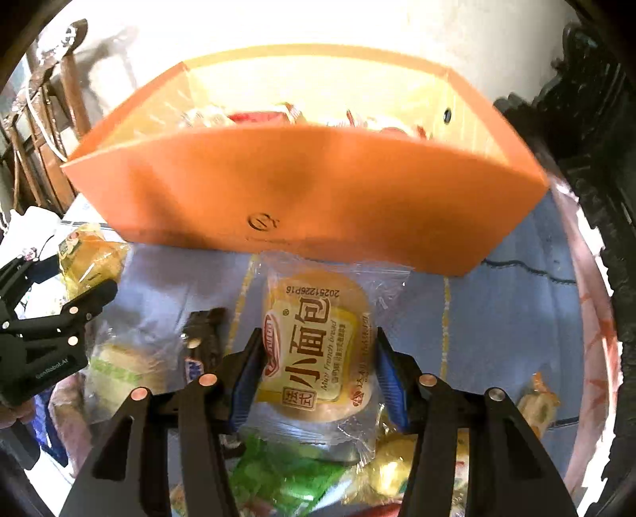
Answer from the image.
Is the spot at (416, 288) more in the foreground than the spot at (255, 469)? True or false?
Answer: False.
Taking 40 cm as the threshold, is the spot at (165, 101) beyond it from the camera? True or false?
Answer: False.
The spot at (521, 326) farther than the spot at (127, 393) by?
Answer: Roughly 5.5 cm.
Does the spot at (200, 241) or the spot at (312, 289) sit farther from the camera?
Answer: The spot at (200, 241).
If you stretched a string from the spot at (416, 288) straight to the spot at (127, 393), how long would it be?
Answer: Roughly 22.1 cm.
